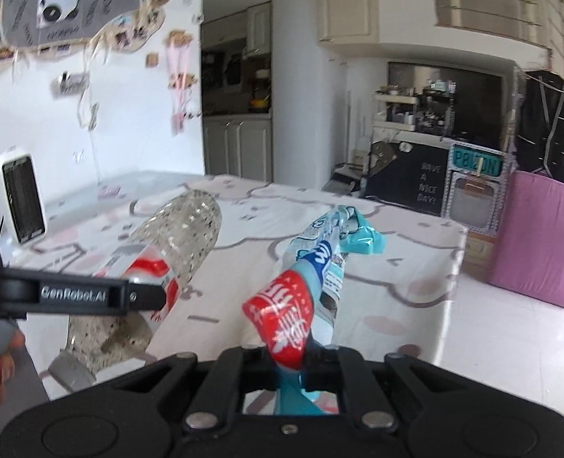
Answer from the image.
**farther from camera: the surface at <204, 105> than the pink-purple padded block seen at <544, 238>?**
yep

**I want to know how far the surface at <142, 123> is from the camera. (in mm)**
1159 millimeters

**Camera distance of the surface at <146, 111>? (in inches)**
45.6 inches

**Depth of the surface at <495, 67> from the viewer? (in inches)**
58.1 inches

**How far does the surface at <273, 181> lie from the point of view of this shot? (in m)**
2.632 meters

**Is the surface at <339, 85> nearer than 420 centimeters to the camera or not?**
yep

